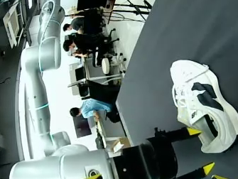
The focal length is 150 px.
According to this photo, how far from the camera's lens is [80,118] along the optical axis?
3.404 metres

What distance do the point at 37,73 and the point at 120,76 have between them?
2.846 m

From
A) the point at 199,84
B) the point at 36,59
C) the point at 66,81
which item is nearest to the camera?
the point at 199,84

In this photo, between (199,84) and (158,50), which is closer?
(199,84)

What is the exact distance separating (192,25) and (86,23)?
3881 mm

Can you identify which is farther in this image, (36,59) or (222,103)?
(36,59)

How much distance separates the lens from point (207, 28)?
0.334 meters

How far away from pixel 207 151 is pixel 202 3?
0.399 meters

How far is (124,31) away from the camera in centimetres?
292.2

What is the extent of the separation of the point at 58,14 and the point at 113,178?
2.730 feet

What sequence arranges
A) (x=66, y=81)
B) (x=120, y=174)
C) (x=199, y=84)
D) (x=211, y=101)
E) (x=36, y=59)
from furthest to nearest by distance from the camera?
(x=66, y=81) > (x=36, y=59) > (x=199, y=84) > (x=211, y=101) > (x=120, y=174)

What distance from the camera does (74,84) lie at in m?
3.508

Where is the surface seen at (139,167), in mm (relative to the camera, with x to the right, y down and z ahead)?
(27, 115, 201)

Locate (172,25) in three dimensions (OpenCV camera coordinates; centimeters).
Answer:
(17.0, -23.0, 46.8)

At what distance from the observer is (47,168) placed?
0.642 ft

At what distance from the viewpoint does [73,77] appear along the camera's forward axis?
3.956 metres

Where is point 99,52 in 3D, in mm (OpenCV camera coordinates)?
(-485, -897, 3528)

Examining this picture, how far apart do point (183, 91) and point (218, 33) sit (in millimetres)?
183

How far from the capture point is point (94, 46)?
3.447 m

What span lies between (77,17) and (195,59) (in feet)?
13.325

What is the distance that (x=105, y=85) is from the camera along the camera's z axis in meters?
2.513

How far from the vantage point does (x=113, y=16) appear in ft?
10.934
